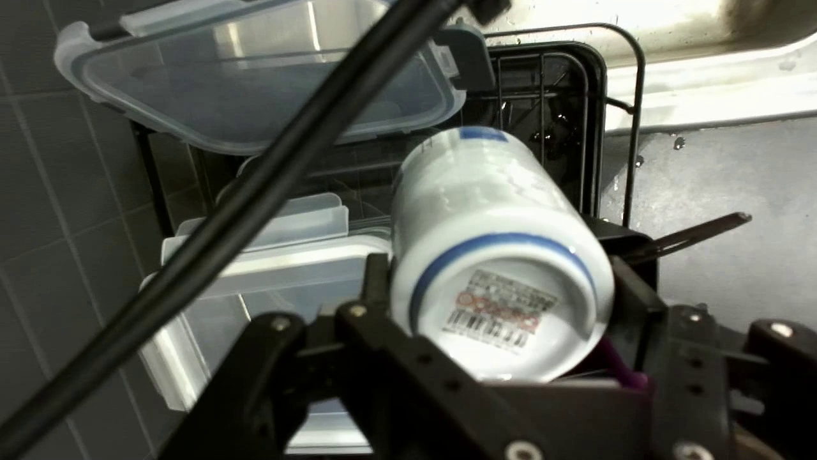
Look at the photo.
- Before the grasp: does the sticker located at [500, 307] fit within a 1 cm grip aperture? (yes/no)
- no
